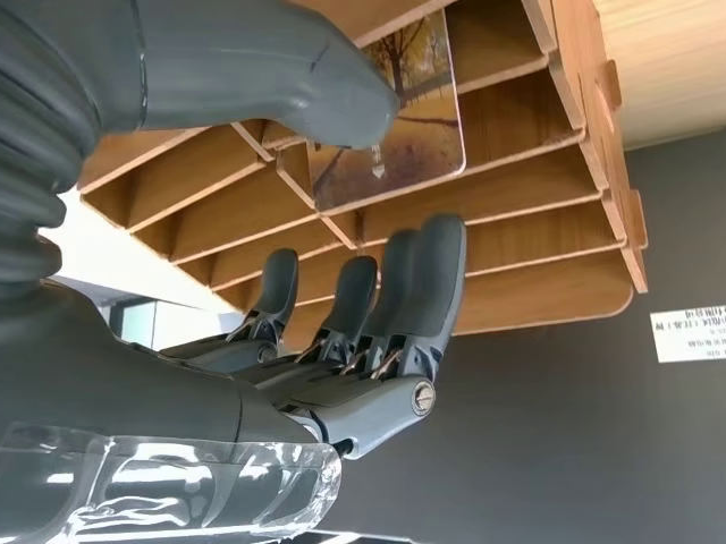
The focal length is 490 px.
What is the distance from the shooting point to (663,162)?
0.31m

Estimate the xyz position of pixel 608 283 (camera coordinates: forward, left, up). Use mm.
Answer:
(194, -101, -5)

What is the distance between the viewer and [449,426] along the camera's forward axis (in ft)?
0.94

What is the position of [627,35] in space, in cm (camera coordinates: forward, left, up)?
(23.8, -13.4, 11.9)

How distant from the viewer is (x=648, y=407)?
0.24 metres

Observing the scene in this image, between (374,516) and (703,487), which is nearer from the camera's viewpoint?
(703,487)

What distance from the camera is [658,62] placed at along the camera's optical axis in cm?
25.4

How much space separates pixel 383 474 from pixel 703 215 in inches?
9.67

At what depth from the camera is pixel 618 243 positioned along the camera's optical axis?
17.2 centimetres

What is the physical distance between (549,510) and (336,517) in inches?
4.98

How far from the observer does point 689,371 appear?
0.783ft

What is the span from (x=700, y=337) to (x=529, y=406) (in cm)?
9.6

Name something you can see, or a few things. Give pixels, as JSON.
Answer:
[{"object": "holder", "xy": [548, 266]}, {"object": "room key card", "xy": [413, 119]}]

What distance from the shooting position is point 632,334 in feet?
0.86

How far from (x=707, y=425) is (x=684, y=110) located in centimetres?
18.8

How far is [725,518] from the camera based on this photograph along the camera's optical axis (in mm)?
203
